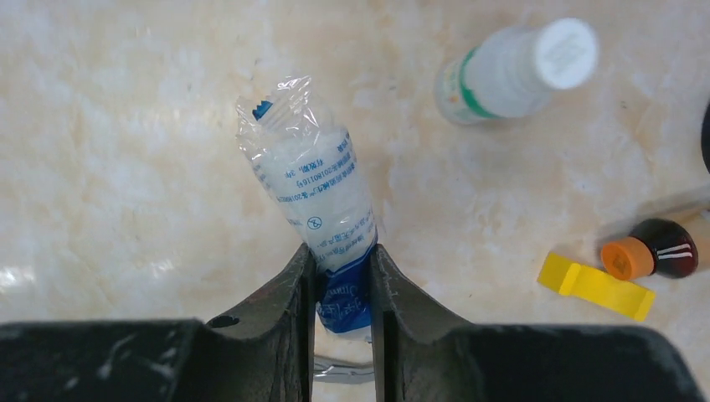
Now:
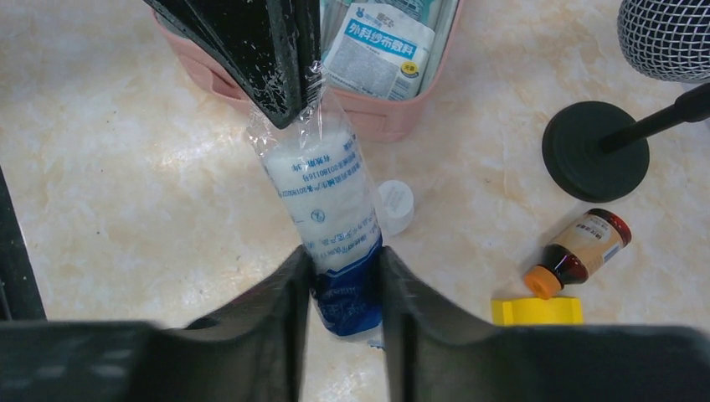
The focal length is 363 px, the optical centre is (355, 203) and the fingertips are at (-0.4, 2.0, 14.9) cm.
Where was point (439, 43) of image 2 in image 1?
out of view
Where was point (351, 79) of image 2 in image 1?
out of view
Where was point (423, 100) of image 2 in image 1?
out of view
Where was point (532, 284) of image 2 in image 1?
[613, 255]
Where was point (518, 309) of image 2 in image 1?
[582, 278]
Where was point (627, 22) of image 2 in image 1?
out of view
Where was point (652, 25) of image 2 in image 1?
out of view
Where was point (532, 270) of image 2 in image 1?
[624, 240]
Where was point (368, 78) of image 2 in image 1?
out of view
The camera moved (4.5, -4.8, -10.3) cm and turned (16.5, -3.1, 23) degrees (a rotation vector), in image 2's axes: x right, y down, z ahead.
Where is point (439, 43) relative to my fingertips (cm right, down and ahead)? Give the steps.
Match in image 1: out of view, so can't triangulate
Estimated depth ≈ 32.8 cm
Right of the camera = (x − centre x) × depth / focal length = (439 − 355) × 32.8 / 363 = 7.6 cm
Down from the camera = (y − centre y) × depth / focal length = (43 − 203) × 32.8 / 363 = -14.5 cm
From the fingertips = (right, down, depth) − fingertips = (7.6, -14.5, 32.8) − (-0.4, 2.0, 14.9) = (8.0, -16.5, 17.9) cm
If I closed now, would that point be between the fingertips? no
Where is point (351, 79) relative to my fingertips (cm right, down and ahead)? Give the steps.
Match in image 1: out of view, so can't triangulate
Estimated depth ≈ 34.3 cm
Right of the camera = (x − centre x) × depth / focal length = (351 − 355) × 34.3 / 363 = -0.4 cm
Down from the camera = (y − centre y) × depth / focal length = (79 − 203) × 34.3 / 363 = -11.7 cm
From the fingertips = (right, down, depth) − fingertips = (-0.4, -11.7, 34.3) − (-0.4, 2.0, 14.9) = (0.0, -13.7, 19.4) cm
If I closed now, would that point be between the fingertips? no
